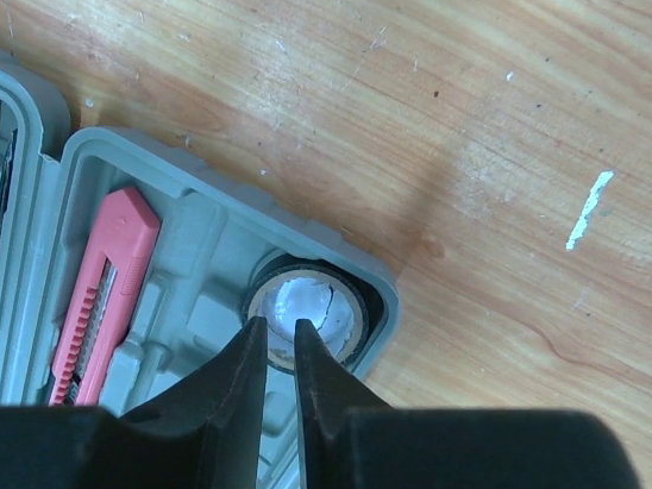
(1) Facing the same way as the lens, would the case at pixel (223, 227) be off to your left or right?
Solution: left
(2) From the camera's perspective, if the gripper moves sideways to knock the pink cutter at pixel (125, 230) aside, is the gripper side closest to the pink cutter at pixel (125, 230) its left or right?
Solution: left
